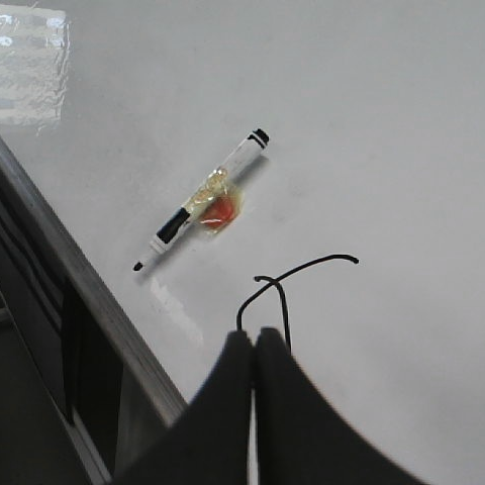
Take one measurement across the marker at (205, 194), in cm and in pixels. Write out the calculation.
True size: about 14.5 cm
Edges: (133, 268), (265, 133)
Size in pixels = sqrt((265 - 133)^2 + (268 - 133)^2) = 189 px
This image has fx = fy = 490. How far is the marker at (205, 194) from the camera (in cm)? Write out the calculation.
Depth = focal length * true size / size in pixels = 490 * 14.5 / 189 = 37.6 cm
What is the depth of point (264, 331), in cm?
10.8
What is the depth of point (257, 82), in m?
0.422
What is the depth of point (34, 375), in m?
1.226
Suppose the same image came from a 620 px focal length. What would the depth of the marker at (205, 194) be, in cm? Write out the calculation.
Depth = focal length * true size / size in pixels = 620 * 14.5 / 189 = 47.6 cm
